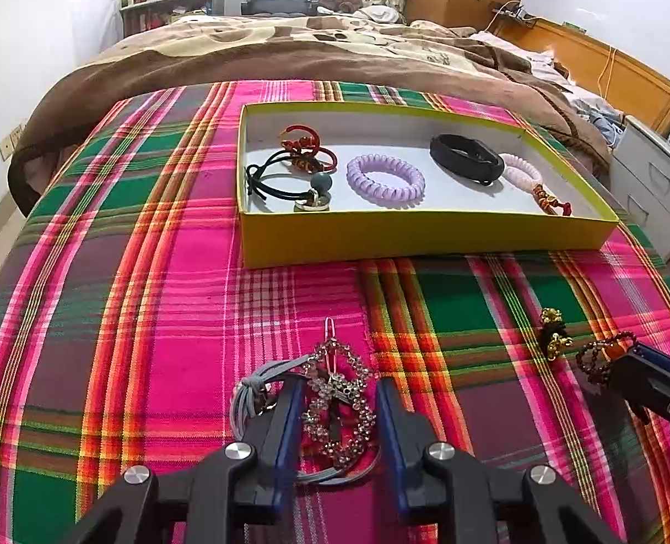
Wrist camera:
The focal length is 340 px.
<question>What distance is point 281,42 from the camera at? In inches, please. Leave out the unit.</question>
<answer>28.5</answer>
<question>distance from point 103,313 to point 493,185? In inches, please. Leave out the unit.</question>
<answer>11.2</answer>
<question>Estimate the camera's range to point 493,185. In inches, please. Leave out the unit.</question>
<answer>9.9</answer>
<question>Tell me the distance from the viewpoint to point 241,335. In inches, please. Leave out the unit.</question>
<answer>5.5</answer>
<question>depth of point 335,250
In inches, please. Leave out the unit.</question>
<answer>6.5</answer>
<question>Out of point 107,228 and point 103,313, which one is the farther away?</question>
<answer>point 107,228</answer>
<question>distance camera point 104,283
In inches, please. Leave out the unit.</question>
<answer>5.8</answer>
